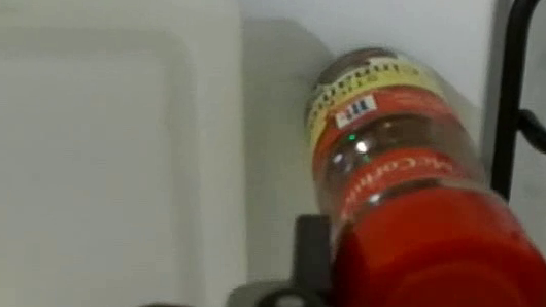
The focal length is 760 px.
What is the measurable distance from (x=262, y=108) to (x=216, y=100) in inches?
1.57

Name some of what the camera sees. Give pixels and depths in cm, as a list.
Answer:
- orange bottle (390, 120): 19.6 cm

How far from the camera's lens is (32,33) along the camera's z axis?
20.8cm

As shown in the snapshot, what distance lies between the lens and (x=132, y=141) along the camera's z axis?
21.9 centimetres

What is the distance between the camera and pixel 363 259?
0.484ft

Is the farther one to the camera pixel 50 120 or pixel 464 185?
pixel 50 120

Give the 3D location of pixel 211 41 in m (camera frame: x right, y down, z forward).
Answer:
(-0.016, -0.030, 0.207)

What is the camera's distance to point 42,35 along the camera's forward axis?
0.207m

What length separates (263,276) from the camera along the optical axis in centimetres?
27.2

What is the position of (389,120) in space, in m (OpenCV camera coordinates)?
(0.031, -0.009, 0.196)

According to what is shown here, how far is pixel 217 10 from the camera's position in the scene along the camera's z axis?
0.670ft

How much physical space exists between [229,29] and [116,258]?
3.13 inches

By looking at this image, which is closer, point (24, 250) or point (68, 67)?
point (68, 67)

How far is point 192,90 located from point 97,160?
3.5cm

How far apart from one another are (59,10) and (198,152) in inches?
2.10

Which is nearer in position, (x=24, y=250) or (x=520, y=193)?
(x=24, y=250)

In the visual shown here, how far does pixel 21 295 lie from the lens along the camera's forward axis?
0.239 metres

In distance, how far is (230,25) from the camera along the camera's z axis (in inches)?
8.11
